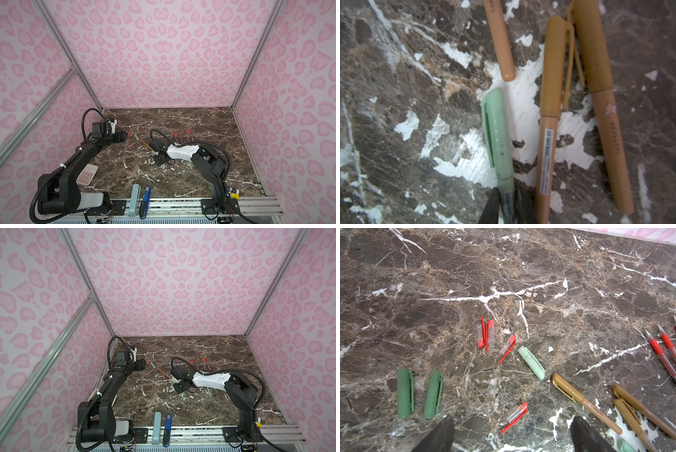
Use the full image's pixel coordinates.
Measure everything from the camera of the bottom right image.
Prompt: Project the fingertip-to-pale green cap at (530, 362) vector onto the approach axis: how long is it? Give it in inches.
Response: 5.2 inches

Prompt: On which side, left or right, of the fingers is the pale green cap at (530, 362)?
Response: right

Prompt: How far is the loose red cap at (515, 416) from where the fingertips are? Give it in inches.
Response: 5.1 inches

